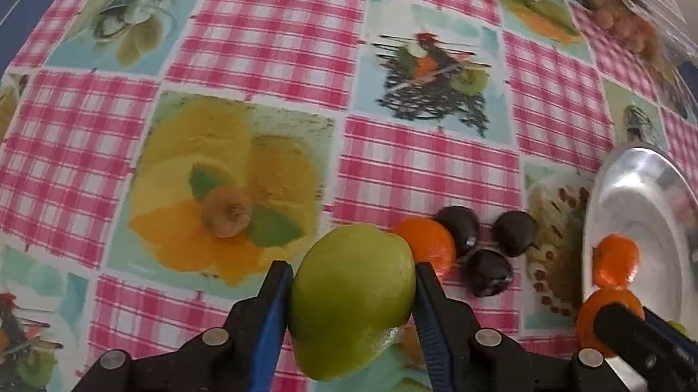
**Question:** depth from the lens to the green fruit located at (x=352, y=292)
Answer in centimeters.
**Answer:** 9.3 centimeters

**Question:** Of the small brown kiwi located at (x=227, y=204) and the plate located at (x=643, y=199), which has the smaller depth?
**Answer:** The small brown kiwi

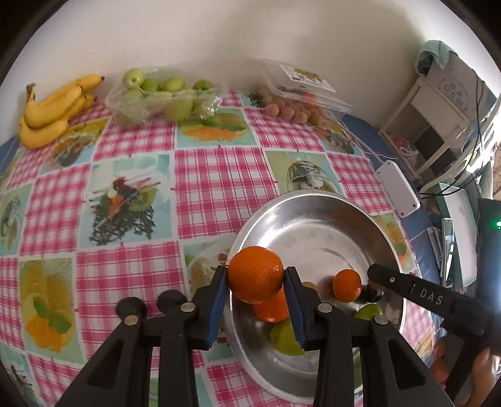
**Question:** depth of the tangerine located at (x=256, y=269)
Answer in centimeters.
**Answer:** 11.2 centimeters

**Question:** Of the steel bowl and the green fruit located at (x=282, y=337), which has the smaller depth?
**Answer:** The green fruit

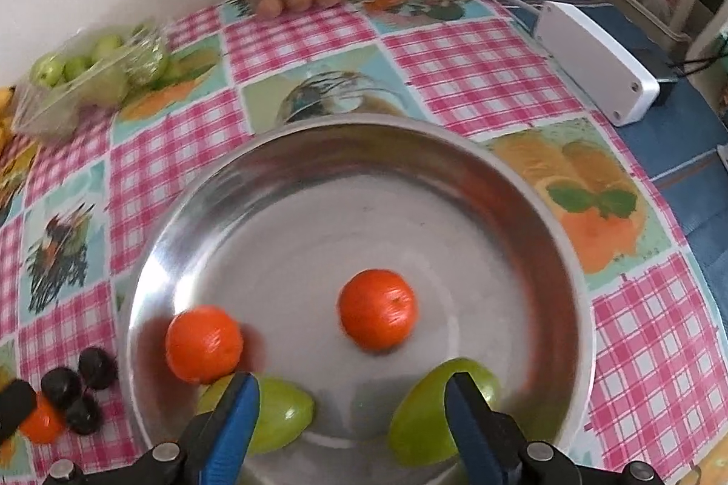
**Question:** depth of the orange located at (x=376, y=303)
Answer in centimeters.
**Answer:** 15.9 centimeters

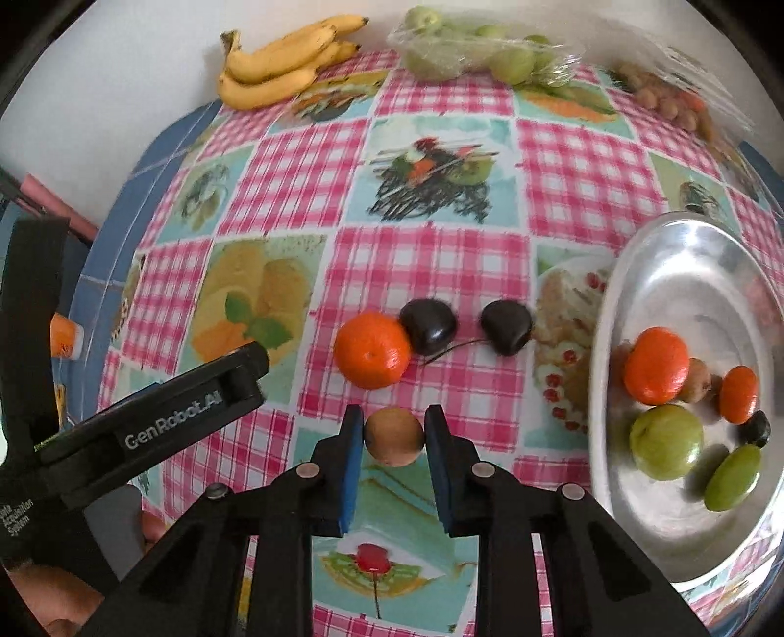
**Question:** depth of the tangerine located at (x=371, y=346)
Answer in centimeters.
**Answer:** 13.7 centimeters

